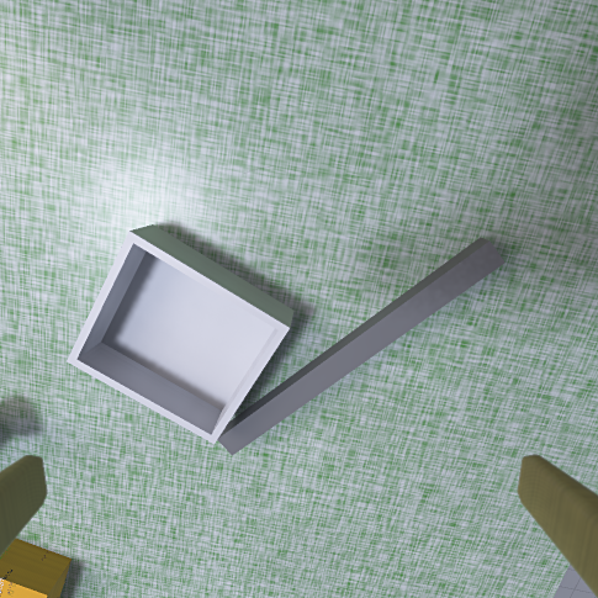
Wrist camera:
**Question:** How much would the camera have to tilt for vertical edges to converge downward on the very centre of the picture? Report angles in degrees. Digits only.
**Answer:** 15

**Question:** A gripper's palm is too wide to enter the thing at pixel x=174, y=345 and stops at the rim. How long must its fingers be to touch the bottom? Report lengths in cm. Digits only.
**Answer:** 2.8

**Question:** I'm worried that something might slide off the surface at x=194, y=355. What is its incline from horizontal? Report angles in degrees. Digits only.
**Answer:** 0

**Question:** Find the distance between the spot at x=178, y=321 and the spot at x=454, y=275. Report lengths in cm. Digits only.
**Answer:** 15.8

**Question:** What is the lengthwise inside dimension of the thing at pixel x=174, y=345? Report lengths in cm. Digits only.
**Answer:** 8.5

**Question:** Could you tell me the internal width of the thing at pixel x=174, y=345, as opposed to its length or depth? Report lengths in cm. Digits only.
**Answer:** 7.5

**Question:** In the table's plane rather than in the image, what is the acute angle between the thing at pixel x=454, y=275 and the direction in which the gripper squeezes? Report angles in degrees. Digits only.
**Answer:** 40

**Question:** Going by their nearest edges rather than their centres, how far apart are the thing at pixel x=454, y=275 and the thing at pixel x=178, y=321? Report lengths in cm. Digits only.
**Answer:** 0.4

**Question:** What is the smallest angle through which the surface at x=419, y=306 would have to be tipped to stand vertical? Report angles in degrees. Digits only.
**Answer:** 90

